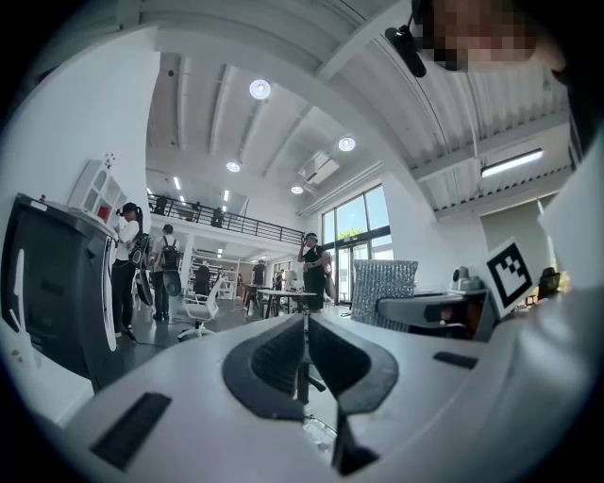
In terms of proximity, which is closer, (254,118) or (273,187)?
(254,118)

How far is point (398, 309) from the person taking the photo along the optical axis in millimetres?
127

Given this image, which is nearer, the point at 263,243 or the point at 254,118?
the point at 254,118

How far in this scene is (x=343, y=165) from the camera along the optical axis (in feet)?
15.631

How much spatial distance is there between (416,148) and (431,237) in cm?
218.1

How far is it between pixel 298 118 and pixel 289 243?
5.135 meters

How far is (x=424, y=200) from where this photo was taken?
6.663ft

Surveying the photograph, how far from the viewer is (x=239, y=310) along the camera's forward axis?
3635mm

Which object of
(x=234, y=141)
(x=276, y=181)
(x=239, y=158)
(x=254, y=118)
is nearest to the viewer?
(x=254, y=118)

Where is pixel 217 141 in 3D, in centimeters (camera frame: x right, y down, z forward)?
(-318.6, -376.0, 411.5)

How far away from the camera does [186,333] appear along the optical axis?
1428mm

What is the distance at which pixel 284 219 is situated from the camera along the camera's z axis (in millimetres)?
6945

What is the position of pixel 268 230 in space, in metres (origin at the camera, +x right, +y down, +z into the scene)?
(-1.618, -0.519, 6.453)

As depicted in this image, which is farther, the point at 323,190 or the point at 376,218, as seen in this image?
the point at 323,190

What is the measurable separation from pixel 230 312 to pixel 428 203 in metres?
5.282

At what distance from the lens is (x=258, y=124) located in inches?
142.49

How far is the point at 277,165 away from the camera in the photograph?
17.183ft

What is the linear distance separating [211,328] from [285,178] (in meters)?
5.950

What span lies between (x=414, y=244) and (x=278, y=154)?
5177mm

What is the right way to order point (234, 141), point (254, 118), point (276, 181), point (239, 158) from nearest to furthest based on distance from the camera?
point (254, 118)
point (234, 141)
point (239, 158)
point (276, 181)

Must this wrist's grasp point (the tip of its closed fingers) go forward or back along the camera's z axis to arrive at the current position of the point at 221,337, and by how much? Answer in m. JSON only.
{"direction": "back", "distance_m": 0.047}

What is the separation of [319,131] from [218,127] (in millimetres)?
3431

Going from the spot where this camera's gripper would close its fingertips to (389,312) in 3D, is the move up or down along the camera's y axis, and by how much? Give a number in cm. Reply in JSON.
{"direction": "down", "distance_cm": 2.6}

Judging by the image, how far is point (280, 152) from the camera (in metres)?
4.563

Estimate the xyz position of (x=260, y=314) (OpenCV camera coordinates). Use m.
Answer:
(-1.188, 2.011, 3.544)

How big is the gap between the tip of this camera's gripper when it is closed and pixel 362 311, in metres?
0.095

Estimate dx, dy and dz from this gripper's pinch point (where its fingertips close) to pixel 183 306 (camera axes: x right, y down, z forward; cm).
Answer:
(-159.3, 80.3, 133.3)
